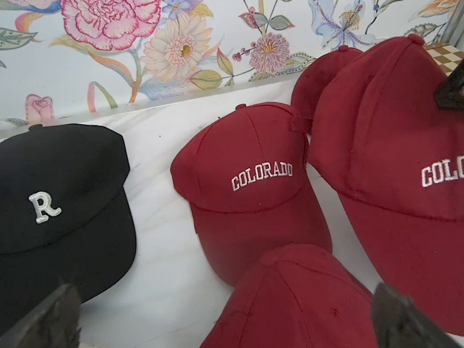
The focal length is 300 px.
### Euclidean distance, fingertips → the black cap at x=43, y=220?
About 12 inches.

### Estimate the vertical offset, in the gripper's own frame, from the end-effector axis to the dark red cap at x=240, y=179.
Down: 4 inches.

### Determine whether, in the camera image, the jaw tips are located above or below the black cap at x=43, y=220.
Below.

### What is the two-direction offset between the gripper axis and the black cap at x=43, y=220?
Left: 8 inches, down: 5 inches.

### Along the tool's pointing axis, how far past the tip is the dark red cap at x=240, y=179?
About 9 inches.

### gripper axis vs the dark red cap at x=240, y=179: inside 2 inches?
No.

